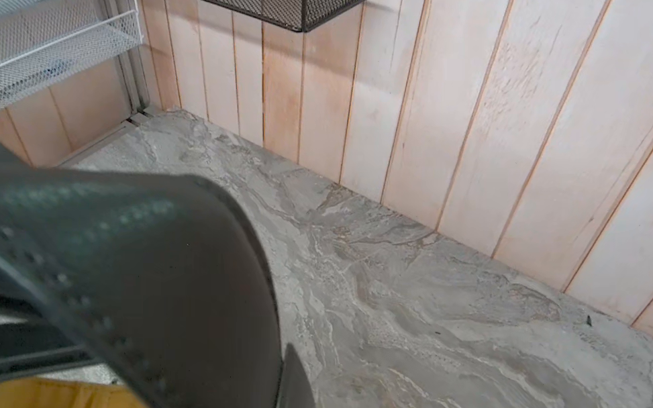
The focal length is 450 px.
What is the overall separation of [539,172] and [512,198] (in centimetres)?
3.9

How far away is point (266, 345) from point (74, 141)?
756 mm

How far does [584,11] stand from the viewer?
0.406 m

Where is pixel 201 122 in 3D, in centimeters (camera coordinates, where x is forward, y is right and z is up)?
(74.8, -21.6, 12.7)

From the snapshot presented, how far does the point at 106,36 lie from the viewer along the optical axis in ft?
2.049

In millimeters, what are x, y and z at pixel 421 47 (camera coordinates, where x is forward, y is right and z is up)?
(493, 93, 147)

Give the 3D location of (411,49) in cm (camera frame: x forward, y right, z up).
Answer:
(49.9, 8.3, 14.8)

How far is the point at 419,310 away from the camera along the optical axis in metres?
0.491

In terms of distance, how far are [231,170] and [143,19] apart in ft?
0.933

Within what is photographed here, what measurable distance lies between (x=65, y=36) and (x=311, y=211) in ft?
1.283

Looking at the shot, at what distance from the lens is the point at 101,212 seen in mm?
65

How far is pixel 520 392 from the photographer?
43.0 centimetres

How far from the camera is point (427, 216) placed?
23.19 inches

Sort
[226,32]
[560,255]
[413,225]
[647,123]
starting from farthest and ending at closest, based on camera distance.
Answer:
[226,32] → [413,225] → [560,255] → [647,123]

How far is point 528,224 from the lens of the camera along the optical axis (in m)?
0.518

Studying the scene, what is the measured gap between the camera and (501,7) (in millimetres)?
436

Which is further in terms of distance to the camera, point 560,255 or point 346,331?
point 560,255

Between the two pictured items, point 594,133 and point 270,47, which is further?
point 270,47

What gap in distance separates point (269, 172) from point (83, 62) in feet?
0.959

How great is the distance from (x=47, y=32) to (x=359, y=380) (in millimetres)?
581

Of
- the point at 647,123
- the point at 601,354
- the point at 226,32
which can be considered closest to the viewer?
the point at 647,123

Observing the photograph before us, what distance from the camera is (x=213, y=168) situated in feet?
2.167

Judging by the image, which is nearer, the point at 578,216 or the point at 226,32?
the point at 578,216
